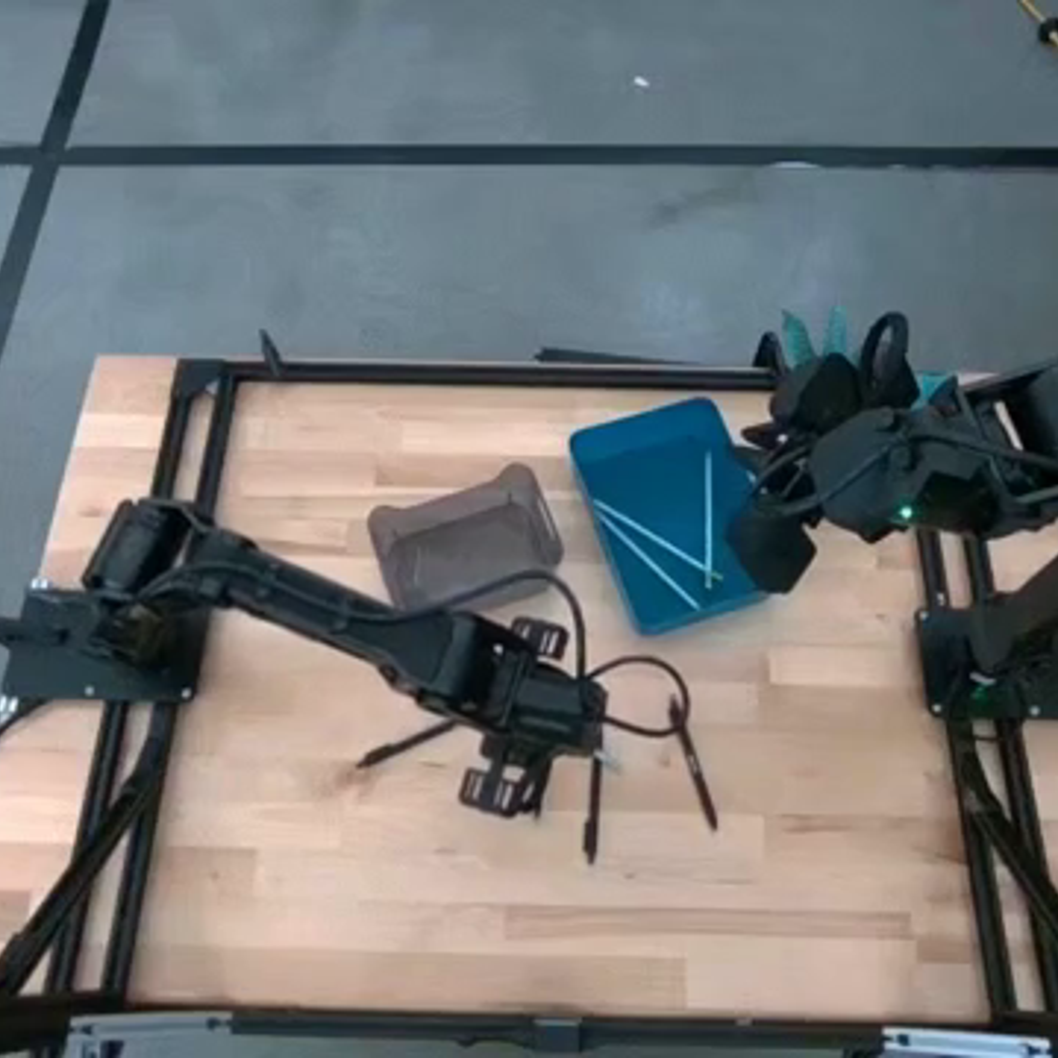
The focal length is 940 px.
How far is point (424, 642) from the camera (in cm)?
69.9
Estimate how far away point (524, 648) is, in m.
0.754
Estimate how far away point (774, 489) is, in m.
0.623
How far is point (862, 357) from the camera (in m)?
0.633
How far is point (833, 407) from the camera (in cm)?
56.7
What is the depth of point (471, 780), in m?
0.849
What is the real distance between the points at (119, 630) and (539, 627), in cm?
39.7
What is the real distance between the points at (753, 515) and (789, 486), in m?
0.047
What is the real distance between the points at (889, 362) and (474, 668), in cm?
36.5
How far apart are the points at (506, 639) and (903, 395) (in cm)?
34.5
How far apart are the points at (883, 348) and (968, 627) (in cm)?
42.7
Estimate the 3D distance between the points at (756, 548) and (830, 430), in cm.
8.5
